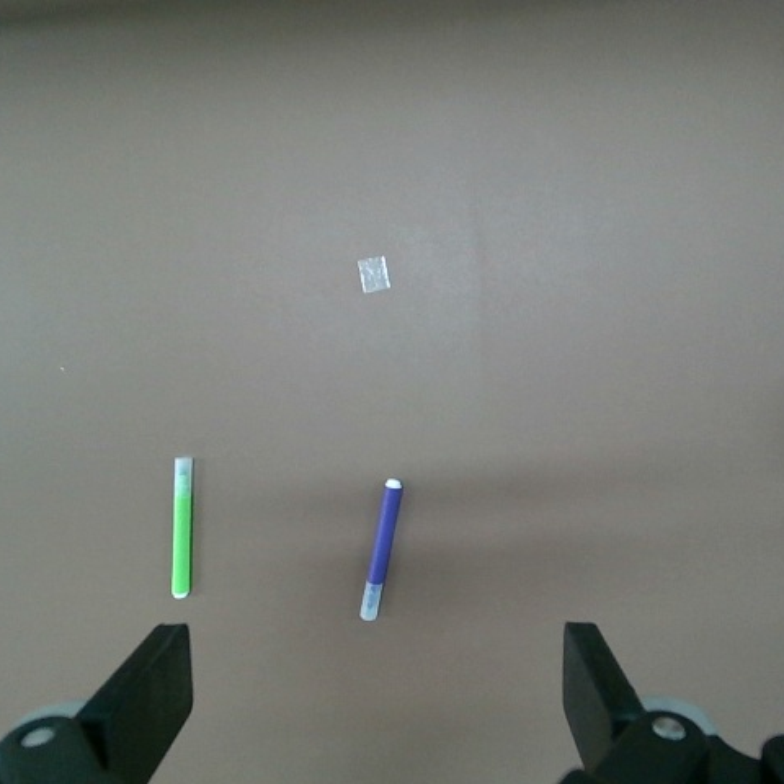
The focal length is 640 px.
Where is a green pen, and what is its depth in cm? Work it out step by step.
Pixel: (182, 526)
Edges: (181, 598), (184, 458)
Span in pixels = √((184 - 181)² + (598 - 458)²) = 140 px
Real span ≈ 13.4 cm
Distance from the camera = focal length · real span / span in pixels = 640 · 13.4 / 140 = 61.3 cm
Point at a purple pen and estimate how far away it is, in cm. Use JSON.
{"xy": [383, 551], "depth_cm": 57.8}
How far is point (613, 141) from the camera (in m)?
0.545
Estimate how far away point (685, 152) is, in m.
0.543
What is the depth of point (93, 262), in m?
0.577
